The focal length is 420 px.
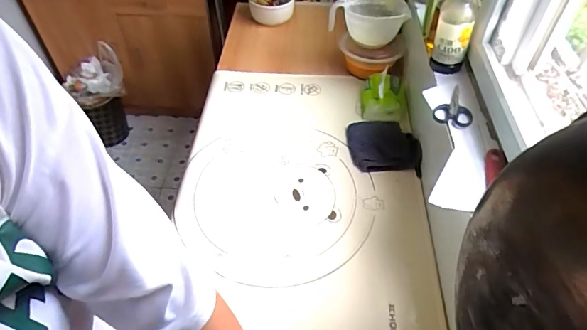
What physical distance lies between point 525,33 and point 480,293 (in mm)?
581

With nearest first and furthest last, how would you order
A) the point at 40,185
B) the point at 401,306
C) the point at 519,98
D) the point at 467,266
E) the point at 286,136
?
the point at 40,185 < the point at 467,266 < the point at 401,306 < the point at 519,98 < the point at 286,136

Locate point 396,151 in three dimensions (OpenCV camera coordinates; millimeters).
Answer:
(220, -28, 884)

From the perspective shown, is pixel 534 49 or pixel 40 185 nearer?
pixel 40 185

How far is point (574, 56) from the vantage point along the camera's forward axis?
73.6 cm

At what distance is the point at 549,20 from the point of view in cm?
65.6

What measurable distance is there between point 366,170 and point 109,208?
0.673 metres

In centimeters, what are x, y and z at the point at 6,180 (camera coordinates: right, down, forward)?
(-14.4, 0.8, 20.7)

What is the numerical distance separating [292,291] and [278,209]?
6.87 inches

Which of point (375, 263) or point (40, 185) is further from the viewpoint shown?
point (375, 263)

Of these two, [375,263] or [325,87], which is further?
[325,87]

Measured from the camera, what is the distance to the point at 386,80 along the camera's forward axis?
96.8cm

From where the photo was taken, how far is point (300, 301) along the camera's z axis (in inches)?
27.82

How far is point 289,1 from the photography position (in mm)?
1158

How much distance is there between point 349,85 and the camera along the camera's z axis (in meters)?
1.042

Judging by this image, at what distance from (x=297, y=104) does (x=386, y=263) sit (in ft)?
1.554

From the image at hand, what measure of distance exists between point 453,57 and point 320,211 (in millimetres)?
379

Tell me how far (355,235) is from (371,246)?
3.5 centimetres

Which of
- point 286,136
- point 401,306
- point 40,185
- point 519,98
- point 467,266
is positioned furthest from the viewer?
point 286,136

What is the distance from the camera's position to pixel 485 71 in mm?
737

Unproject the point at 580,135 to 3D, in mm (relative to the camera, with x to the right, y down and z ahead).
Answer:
(164, -17, 236)

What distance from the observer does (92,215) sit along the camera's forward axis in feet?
0.830

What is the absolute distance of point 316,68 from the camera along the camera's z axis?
1207mm
